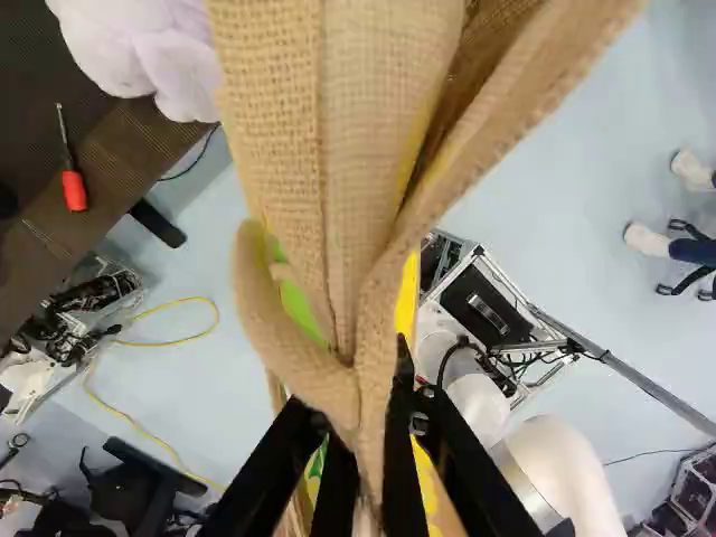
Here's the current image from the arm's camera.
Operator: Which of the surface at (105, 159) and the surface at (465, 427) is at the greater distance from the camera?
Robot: surface at (105, 159)
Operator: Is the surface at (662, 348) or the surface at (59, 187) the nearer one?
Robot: surface at (59, 187)
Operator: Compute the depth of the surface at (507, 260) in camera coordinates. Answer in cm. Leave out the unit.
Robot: 128.3
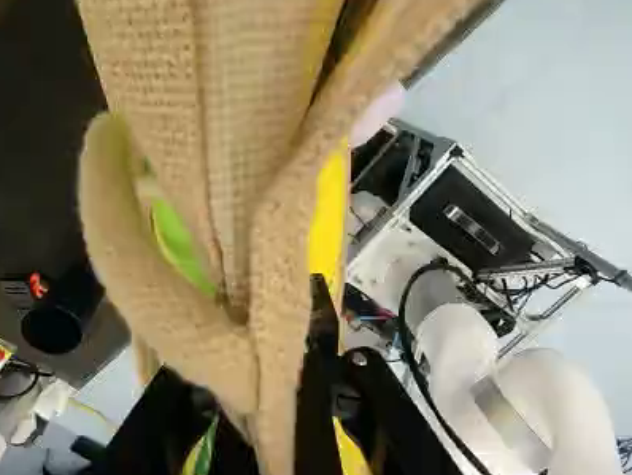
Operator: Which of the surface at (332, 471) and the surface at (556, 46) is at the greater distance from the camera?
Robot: surface at (556, 46)
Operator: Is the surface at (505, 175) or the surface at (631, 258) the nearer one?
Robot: surface at (505, 175)
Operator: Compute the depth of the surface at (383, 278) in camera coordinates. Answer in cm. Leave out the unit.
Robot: 87.4
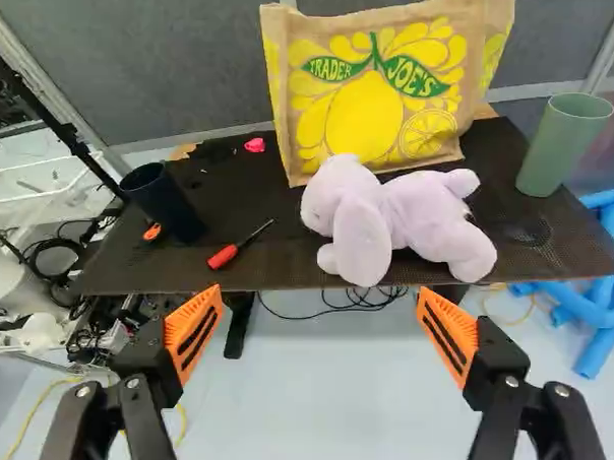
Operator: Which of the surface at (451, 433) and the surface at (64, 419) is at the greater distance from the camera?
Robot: surface at (451, 433)
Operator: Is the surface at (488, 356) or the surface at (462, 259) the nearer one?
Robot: surface at (488, 356)
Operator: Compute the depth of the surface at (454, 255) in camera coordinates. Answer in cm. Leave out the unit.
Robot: 34.9
